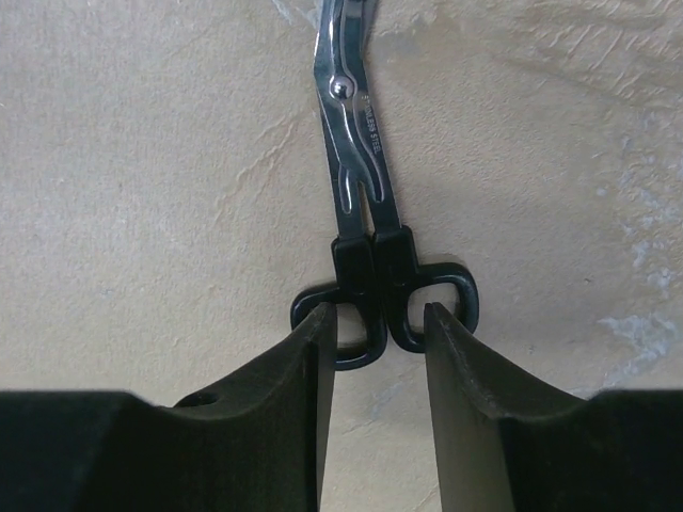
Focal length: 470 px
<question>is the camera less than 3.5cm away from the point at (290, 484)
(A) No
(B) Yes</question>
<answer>A</answer>
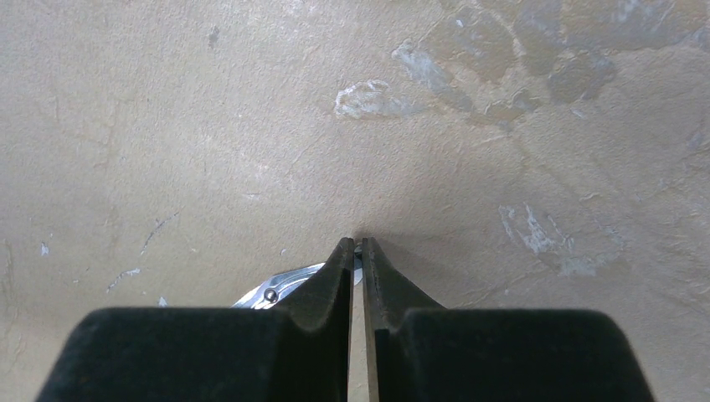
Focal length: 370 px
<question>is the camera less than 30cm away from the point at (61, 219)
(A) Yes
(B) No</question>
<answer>A</answer>
